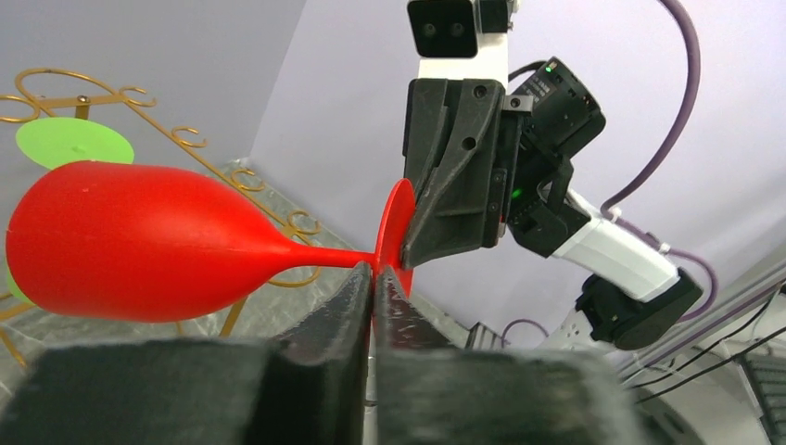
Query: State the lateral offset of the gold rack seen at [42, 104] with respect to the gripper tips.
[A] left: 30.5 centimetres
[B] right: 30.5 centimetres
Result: A
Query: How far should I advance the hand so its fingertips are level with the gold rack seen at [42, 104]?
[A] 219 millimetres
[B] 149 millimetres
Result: A
